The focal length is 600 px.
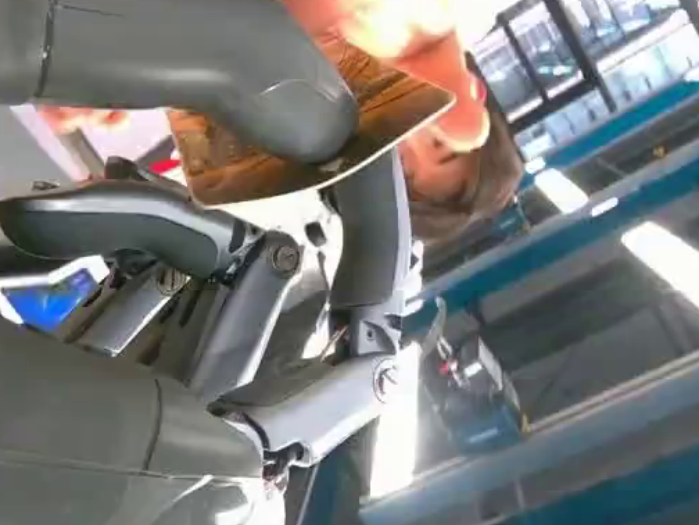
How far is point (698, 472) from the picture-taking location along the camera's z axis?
2.096 metres

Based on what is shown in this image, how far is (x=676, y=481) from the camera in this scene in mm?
2121

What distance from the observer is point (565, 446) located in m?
2.483

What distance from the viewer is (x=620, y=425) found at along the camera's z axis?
2.443 metres

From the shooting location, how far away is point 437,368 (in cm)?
242.7

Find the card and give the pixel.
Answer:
(391,115)

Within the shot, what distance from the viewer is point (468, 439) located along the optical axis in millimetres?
2290

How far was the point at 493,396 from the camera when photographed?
2249mm

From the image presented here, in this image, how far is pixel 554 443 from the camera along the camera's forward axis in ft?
8.133

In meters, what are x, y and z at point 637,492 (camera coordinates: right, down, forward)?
(1.034, 0.825, 2.159)
